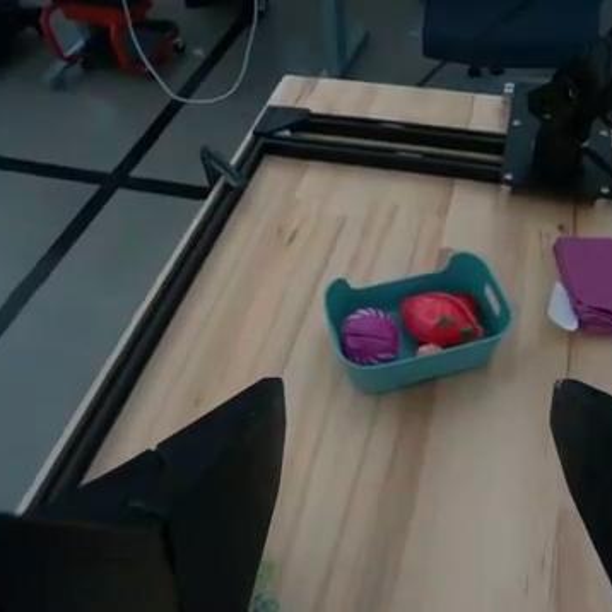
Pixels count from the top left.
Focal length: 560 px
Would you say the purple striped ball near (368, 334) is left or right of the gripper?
left
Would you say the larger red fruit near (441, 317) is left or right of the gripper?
right
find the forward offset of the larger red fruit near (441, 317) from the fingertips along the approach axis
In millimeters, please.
362
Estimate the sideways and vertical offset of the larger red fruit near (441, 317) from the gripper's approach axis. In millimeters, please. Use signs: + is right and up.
[54, -115]
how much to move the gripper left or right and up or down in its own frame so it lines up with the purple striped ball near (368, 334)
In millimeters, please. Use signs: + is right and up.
[-11, -127]
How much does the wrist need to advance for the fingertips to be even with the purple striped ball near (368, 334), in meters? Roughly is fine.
0.35
